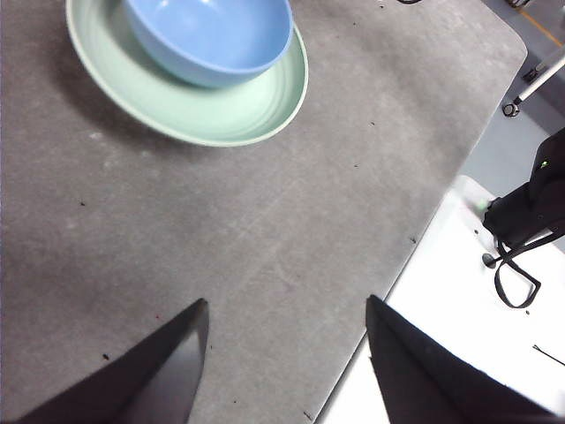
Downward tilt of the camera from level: 55 degrees
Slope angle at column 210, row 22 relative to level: 29 degrees
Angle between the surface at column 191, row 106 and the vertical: 81 degrees
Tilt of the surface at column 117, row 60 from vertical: 66 degrees
